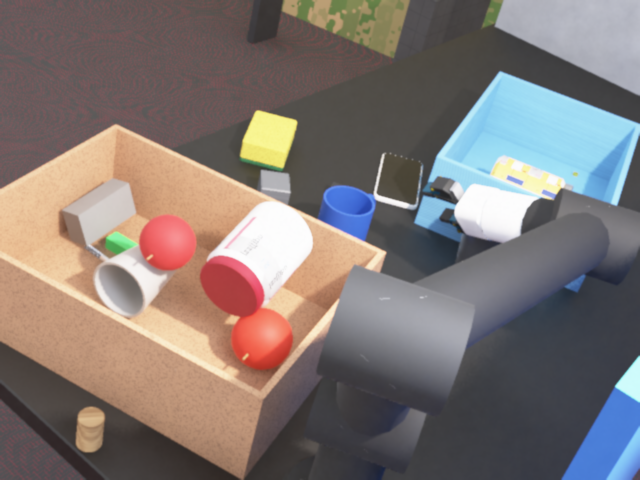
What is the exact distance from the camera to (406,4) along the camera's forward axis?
3874 mm

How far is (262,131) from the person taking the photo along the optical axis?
1.403 meters

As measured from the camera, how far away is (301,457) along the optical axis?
3.101 feet

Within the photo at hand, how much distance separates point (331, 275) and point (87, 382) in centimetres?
32.8

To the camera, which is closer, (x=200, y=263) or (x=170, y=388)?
(x=170, y=388)

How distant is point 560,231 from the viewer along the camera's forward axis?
0.893m

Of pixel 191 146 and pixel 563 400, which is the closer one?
pixel 563 400

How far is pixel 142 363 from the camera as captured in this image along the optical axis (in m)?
0.892

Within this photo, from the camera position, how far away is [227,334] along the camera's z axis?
1.068m

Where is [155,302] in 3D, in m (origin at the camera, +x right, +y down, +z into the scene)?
(-0.201, 0.076, 1.086)

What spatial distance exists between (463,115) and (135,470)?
1032 millimetres

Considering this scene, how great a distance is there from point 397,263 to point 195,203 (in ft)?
0.990

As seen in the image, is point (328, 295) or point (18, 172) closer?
point (328, 295)

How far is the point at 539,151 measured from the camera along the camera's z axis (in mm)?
1616

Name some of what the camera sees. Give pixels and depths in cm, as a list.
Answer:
- cylinder (90, 429): 87.2 cm
- phone (398, 181): 142.6 cm

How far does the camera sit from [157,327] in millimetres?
1052

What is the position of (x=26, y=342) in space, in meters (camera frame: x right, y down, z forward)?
(-0.319, 0.112, 0.966)

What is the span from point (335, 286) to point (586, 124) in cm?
67.9
